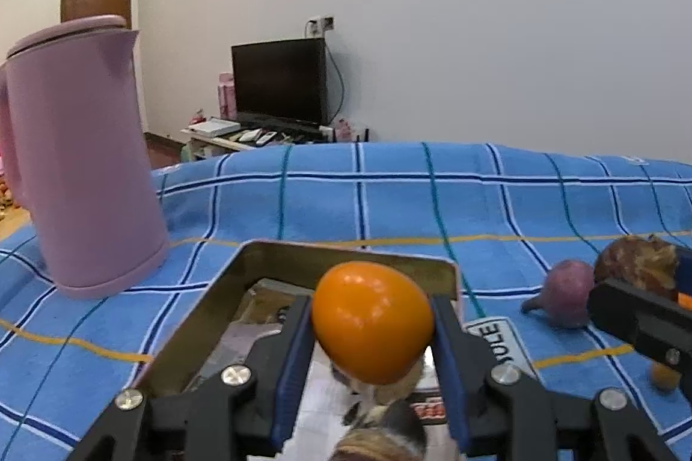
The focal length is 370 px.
The blue checked cloth is how far from the camera (inches)? Digits only. 14.7
How about the large orange at (373, 324), does it exceed 1 in across? yes
distance the blue checked cloth at (500, 216) and the large orange at (373, 324)
In inches, please. Digits only. 12.2
